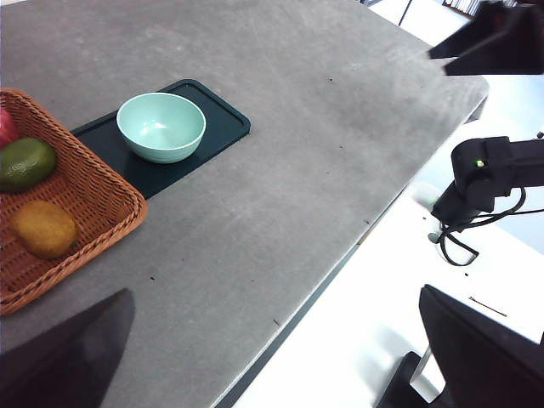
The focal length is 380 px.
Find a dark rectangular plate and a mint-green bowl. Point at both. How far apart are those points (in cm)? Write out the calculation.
Dark rectangular plate: at (217, 127), depth ≈ 64.7 cm
Mint-green bowl: at (161, 126), depth ≈ 60.8 cm
Offset across the image ≈ 8.1 cm
Depth offset = 64.7 − 60.8 = 3.9 cm
Straight-line distance = √(offset across the image² + depth offset²) = √(8.1² + 3.9²) = 9.0 cm
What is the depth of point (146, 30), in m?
0.78
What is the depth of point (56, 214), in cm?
43.2
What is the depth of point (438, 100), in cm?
84.6
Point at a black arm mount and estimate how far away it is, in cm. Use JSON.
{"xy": [493, 170], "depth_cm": 50.9}
